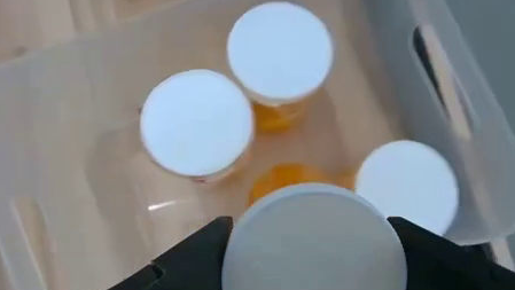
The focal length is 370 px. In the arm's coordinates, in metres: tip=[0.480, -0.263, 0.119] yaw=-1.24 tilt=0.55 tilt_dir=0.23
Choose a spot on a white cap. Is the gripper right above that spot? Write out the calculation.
White cap: pixel (312, 256)
Going straight down, the gripper lands at: (317, 230)
Gap right in the picture ~ -0.004 m
Gap up in the picture ~ -0.007 m
Picture right, in the arm's axes = (cos(yaw), sin(yaw)) = (cos(-1.24), sin(-1.24)) = (0.325, -0.946)
Picture up, in the arm's axes = (-sin(yaw), cos(yaw)) = (0.946, 0.325)
Move = gap right * picture right + gap up * picture up = -0.004 * (0.325, -0.946) + (-0.007) * (0.946, 0.325) = (-0.008, 0.002) m
New position = tip + move = (0.480, -0.263) + (-0.008, 0.002) = (0.472, -0.261) m
Distance to move = sqrt((-0.008)**2 + 0.002**2) = 0.008 m
Lined up (within 0.02 m)? 0.008 < 0.02, so yes
